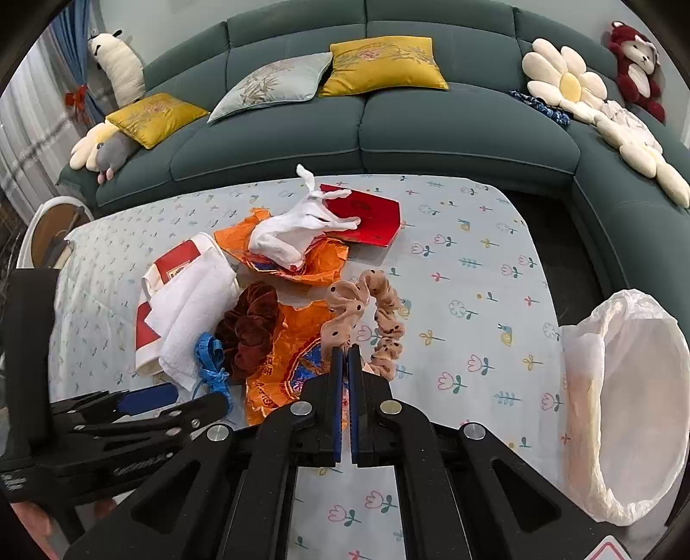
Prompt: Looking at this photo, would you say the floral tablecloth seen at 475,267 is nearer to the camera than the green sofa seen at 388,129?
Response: yes

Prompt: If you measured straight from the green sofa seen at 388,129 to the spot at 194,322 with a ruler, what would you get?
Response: 66.2 cm

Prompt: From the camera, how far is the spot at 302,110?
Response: 67.9 cm

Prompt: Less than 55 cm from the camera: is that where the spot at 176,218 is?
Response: yes

